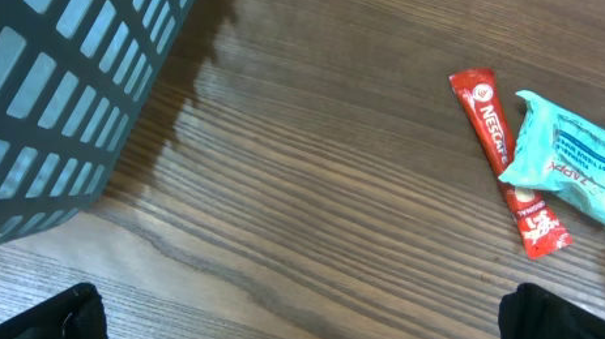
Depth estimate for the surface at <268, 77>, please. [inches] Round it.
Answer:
13 in
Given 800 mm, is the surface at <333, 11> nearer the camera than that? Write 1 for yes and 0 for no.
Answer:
1
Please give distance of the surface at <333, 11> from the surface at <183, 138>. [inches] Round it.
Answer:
6 in
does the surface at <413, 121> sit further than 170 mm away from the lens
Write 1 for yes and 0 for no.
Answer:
1
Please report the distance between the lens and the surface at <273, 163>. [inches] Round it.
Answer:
13 in
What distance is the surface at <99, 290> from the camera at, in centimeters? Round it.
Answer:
31 cm
